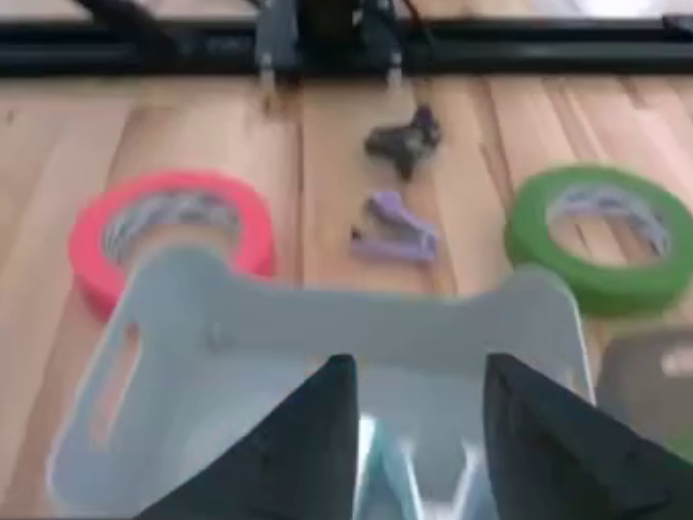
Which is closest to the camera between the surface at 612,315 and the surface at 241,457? The surface at 241,457
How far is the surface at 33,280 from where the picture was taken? 396 millimeters
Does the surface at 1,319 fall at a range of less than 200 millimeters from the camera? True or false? False
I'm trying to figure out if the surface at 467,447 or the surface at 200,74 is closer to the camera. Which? The surface at 467,447
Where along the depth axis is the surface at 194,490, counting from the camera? 63 millimeters
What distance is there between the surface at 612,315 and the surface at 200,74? 384 millimeters
